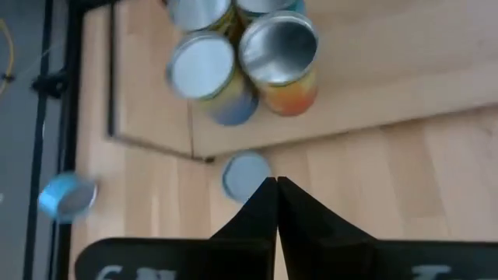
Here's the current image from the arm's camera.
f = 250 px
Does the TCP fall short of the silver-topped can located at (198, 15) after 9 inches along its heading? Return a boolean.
False
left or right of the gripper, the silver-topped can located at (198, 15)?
Left.
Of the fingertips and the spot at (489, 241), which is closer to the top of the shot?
The fingertips.
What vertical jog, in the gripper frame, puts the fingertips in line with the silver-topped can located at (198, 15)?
Up by 3.5 inches.
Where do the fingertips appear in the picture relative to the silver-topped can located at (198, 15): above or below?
Below.
